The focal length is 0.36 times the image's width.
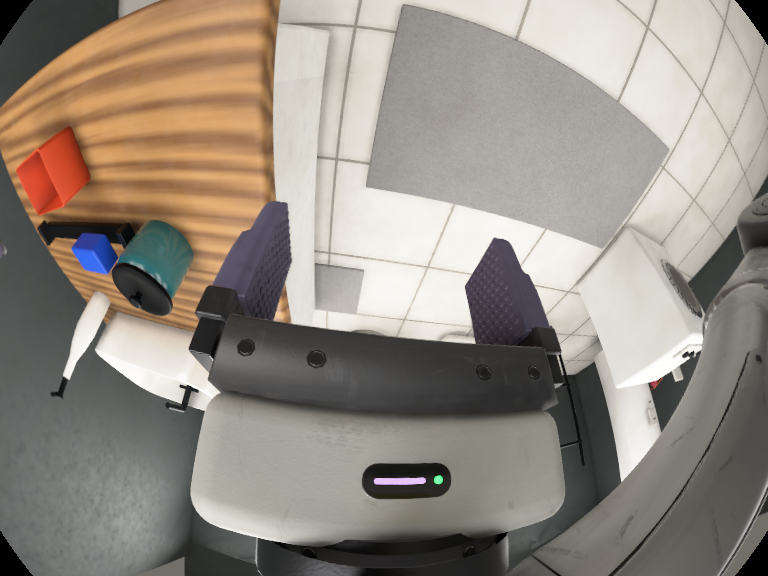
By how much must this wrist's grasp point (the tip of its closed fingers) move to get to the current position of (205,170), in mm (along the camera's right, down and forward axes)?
(-268, -156, 191)

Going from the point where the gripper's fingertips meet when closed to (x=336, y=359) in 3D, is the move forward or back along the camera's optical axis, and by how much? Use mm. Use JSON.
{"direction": "back", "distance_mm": 67}

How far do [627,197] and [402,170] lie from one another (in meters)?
1.360

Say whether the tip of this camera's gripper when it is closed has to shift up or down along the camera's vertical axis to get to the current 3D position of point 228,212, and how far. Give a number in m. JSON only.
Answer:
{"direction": "up", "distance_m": 0.103}

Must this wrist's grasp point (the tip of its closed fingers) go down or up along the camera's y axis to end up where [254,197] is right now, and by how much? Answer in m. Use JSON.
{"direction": "up", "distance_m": 0.117}

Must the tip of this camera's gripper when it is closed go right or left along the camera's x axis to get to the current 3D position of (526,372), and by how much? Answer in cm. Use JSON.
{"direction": "right", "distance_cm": 3.9}

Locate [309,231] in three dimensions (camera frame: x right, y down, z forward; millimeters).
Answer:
(-366, -278, 1293)

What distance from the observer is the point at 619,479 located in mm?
1895

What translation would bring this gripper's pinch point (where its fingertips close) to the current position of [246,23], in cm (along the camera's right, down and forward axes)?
(-15.5, -27.5, 4.3)

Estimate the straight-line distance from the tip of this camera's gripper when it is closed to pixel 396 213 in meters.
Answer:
1.288

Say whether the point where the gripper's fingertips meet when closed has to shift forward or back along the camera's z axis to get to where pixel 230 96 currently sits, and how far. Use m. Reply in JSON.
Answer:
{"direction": "forward", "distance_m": 0.113}

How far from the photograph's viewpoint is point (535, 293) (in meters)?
0.101

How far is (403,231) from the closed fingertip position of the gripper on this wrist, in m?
1.360

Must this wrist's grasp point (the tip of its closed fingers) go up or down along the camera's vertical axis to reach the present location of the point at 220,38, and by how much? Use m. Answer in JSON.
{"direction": "up", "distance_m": 0.270}

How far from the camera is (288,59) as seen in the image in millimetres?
457

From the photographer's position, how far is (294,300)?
1.159 m

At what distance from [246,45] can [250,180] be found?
0.194 m

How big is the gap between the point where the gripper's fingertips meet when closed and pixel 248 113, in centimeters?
29.6

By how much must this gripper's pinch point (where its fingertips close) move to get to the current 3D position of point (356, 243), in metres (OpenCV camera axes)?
(-0.157, -0.232, 1.399)
